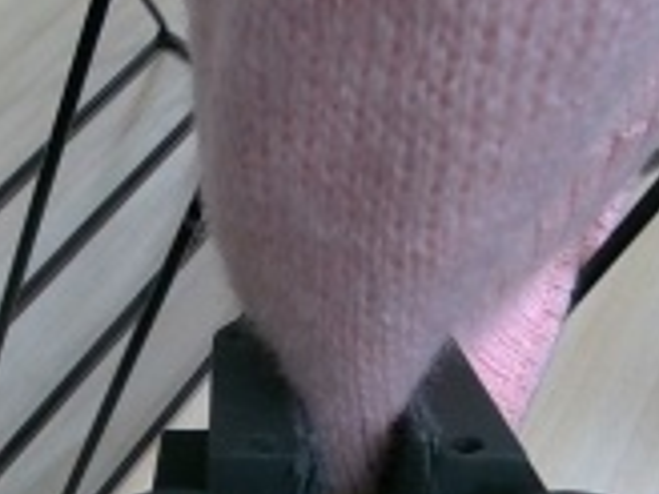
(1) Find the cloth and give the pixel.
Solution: (403, 106)
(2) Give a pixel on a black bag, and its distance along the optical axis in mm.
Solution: no black bag visible
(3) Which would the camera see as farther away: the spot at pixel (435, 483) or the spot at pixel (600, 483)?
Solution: spot at pixel (600, 483)
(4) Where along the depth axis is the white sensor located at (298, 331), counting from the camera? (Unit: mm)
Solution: white sensor not found
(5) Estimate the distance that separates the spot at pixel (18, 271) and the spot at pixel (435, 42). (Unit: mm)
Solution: 155
